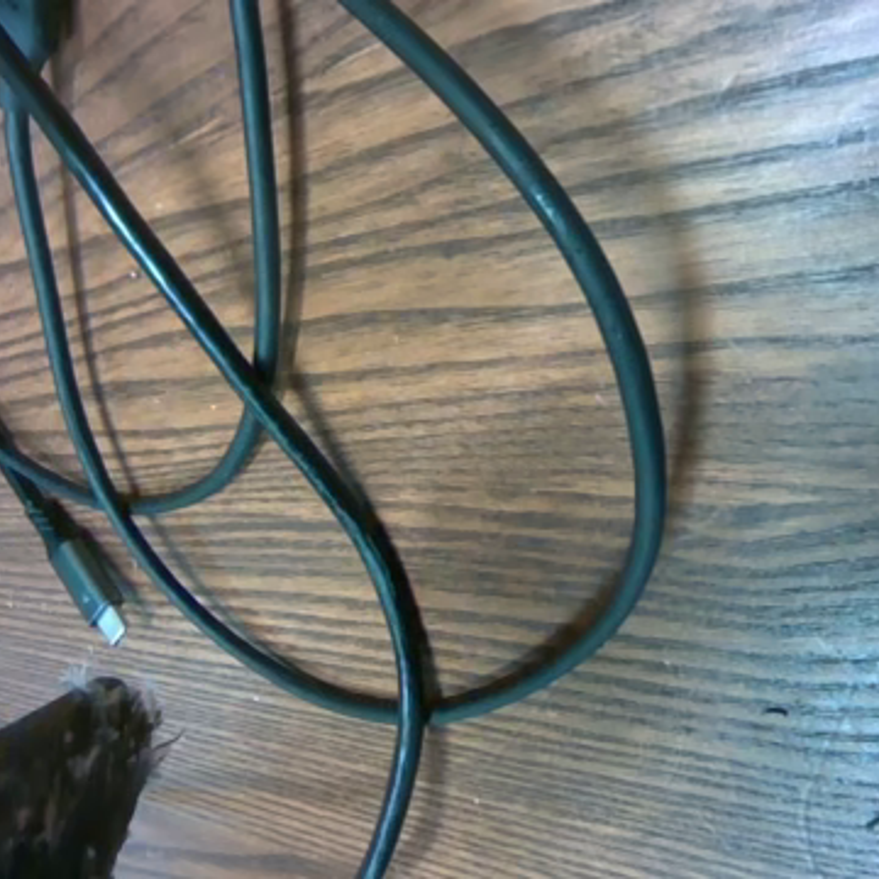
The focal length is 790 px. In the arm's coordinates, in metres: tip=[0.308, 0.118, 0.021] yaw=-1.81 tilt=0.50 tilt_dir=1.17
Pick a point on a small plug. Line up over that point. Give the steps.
Small plug: at (81, 570)
Spot straight below the gripper: (638, 614)
Gap right in the picture: about -0.148 m
Gap up in the picture: about -0.034 m (measured parallel to the ground, though from here the point appears above the landing spot)
Picture right, in the arm's axes = (cos(yaw), sin(yaw)) = (cos(-1.81), sin(-1.81)) = (-0.237, -0.972)
Picture up, in the arm's axes = (-sin(yaw), cos(yaw)) = (0.972, -0.237)
Move = gap right * picture right + gap up * picture up = -0.148 * (-0.237, -0.972) + (-0.034) * (0.972, -0.237) = (0.002, 0.152) m
Target = tip + move = (0.308, 0.118) + (0.002, 0.152) = (0.310, 0.270) m
Length of the move = sqrt(0.002^2 + 0.152^2) = 0.152 m
Lined up before the move (within 0.02 m)? 0.152 >= 0.02, so no
